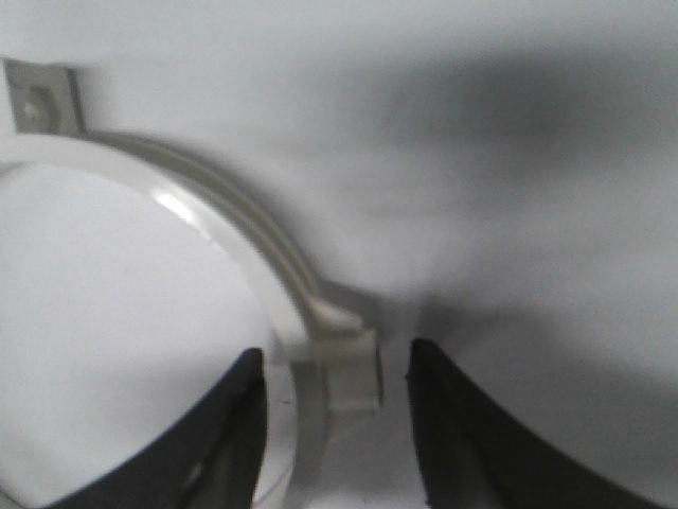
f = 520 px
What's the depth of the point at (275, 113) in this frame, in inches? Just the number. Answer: 4.7
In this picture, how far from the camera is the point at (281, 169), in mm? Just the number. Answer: 121
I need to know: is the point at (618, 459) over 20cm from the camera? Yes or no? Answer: No
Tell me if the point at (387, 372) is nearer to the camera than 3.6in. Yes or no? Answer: No
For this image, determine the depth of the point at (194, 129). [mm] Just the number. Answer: 121
